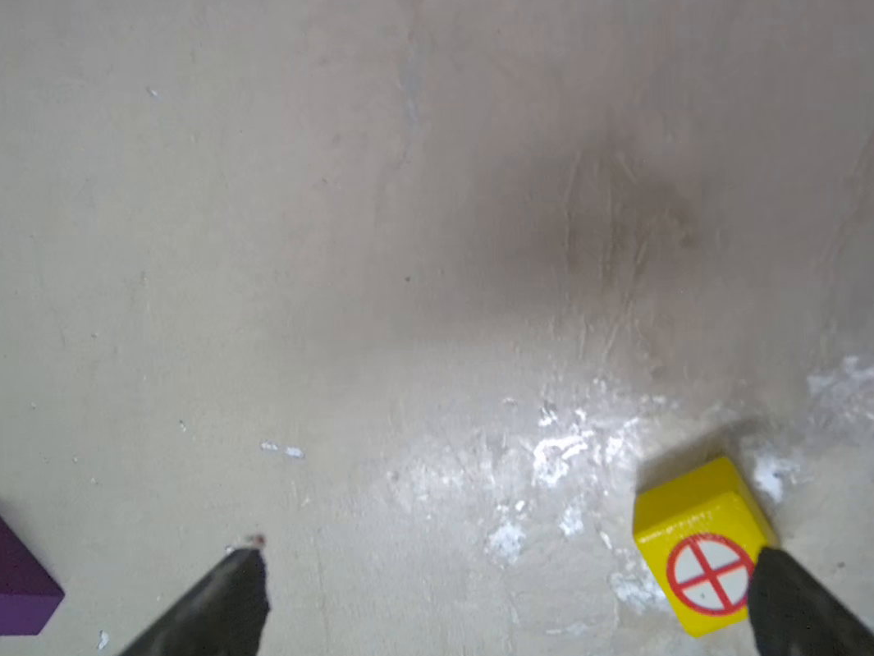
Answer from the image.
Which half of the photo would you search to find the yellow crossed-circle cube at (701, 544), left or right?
right
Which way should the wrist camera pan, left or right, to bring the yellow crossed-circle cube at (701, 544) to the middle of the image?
right
